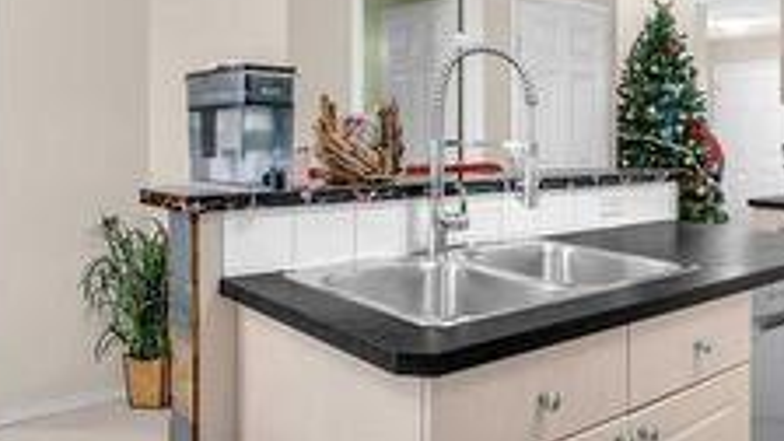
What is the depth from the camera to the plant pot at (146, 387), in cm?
331.4
